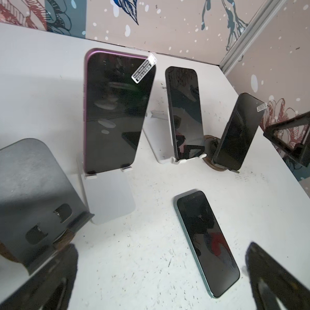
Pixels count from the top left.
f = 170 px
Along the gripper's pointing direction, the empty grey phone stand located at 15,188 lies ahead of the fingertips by 6.5 cm.
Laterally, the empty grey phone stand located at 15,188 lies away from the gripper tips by 12.7 cm left.
